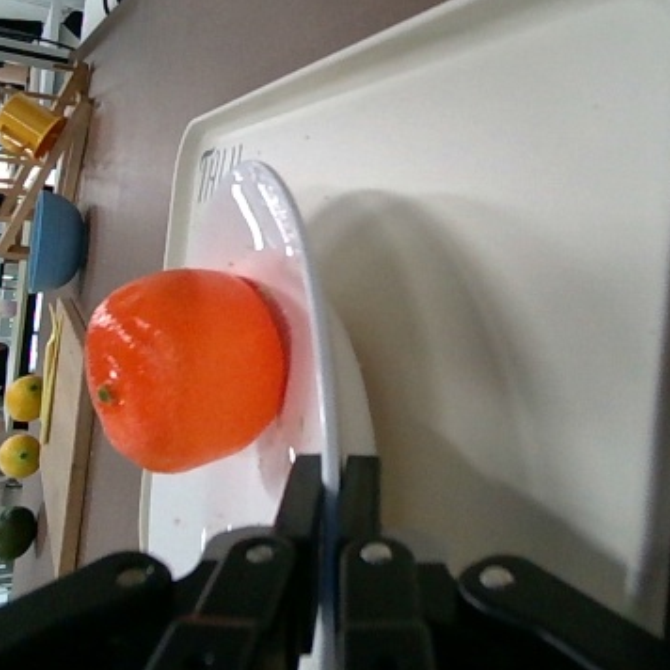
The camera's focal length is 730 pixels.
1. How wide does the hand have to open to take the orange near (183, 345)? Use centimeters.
Around 6.6 cm across.
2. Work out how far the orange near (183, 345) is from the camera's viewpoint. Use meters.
The depth is 0.234 m.
